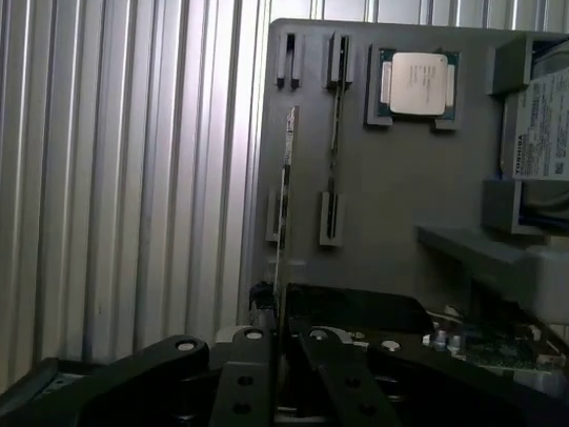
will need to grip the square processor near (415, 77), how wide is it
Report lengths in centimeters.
Maybe 4.3 centimeters.
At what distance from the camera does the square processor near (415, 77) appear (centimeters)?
Roughly 27.8 centimeters.
